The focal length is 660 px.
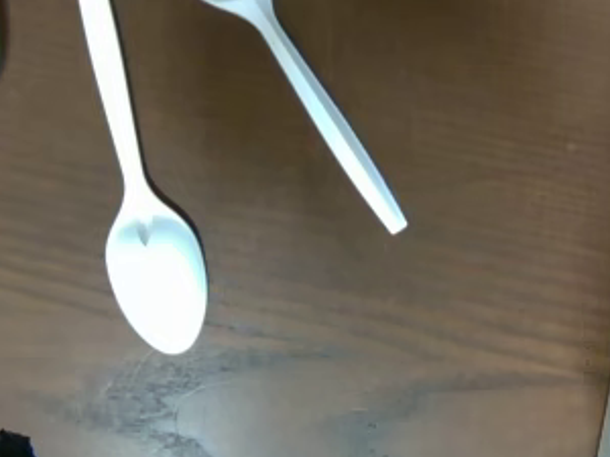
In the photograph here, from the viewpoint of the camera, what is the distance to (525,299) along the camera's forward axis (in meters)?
0.278

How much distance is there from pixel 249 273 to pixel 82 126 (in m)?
0.087

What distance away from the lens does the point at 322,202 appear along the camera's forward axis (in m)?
0.271

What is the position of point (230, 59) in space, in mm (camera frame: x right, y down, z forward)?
(-29, -67, 267)

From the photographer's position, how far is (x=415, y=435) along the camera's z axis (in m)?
0.278

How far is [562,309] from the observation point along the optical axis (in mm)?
279

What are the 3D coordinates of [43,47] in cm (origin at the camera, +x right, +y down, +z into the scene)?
(-10.1, -7.0, 26.3)

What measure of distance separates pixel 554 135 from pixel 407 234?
0.076 metres

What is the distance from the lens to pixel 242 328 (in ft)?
0.891

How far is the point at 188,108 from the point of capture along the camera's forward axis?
0.267 meters

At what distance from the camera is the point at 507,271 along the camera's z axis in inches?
10.92

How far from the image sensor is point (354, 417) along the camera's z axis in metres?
0.276

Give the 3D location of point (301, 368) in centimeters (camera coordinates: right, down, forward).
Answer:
(-0.1, 5.8, 27.4)

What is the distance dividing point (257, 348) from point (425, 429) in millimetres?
80

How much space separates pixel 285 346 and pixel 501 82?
0.467 feet

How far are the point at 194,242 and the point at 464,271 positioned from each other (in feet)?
0.369

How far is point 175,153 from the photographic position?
0.267m

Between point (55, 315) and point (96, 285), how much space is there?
0.065 feet
